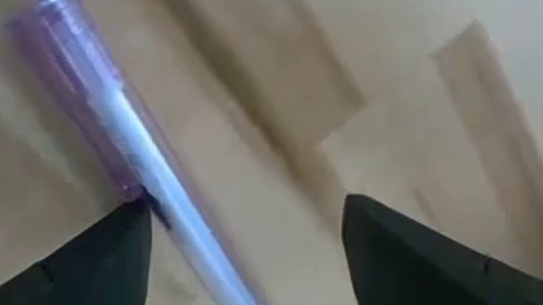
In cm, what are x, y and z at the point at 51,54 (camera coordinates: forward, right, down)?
(9.2, -4.2, -1.9)

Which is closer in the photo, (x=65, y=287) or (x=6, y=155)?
(x=65, y=287)

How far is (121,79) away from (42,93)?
0.016 meters

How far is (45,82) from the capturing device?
3.76 inches

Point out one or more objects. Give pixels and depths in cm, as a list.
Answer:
- lilac pen (145, 177): 10.8 cm

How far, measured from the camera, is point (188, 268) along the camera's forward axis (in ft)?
0.413

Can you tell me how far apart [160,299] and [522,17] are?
0.112 m

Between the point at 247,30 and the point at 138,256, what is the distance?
2.00 inches

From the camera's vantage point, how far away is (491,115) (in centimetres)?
13.5

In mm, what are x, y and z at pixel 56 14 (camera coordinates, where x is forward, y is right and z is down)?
(89, -40, -26)

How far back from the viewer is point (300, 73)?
113mm

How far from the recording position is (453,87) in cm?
12.8

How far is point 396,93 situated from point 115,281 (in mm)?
80

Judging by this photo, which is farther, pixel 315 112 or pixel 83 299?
pixel 315 112

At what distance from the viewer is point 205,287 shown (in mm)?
127

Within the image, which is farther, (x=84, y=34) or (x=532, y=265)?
(x=532, y=265)

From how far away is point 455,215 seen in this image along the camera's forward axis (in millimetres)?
147

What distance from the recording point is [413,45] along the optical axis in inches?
4.71
